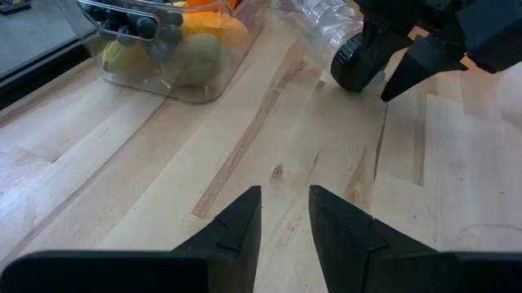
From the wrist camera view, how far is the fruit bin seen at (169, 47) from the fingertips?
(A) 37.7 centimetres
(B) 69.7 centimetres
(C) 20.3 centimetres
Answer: C
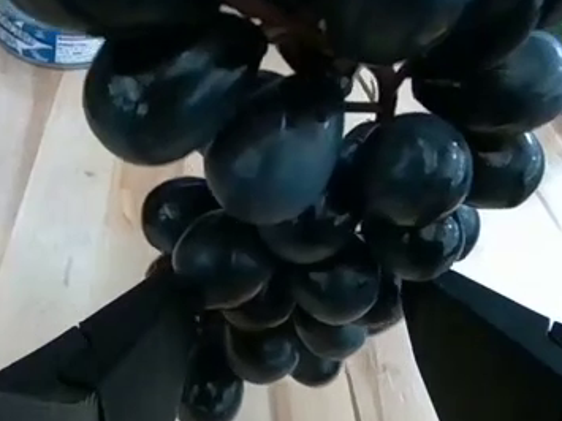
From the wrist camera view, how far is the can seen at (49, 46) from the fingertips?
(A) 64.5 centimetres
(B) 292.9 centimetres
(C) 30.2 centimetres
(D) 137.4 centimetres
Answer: C
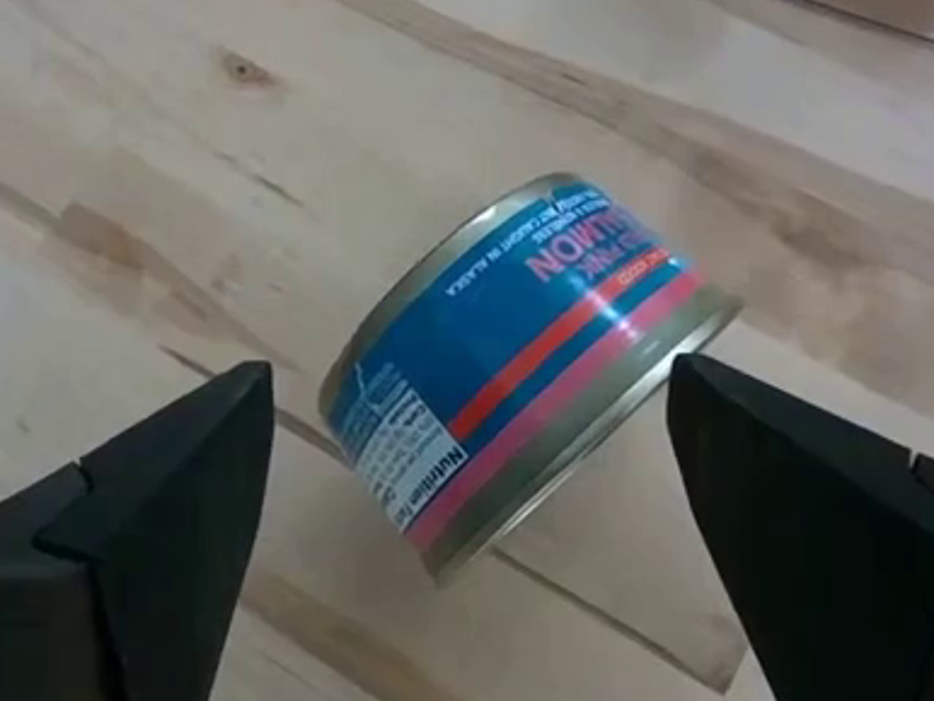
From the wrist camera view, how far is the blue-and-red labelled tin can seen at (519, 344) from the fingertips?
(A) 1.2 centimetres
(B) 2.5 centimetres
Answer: B
